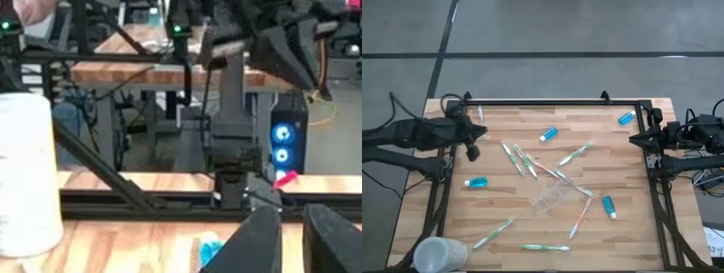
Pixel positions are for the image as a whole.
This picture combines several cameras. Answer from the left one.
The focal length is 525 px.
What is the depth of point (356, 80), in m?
4.74
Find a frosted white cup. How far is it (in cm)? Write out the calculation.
Position in the image: (13, 172)
Endpoints: (6, 93), (24, 255)
Size in pixels = sqrt((24 - 6)**2 + (255 - 93)**2) = 163 px
Actual size ~ 22.6 cm
Depth = focal length * actual size / size in pixels = 525 * 22.6 / 163 = 72.8 cm
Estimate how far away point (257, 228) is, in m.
0.10
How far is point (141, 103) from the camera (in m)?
2.93
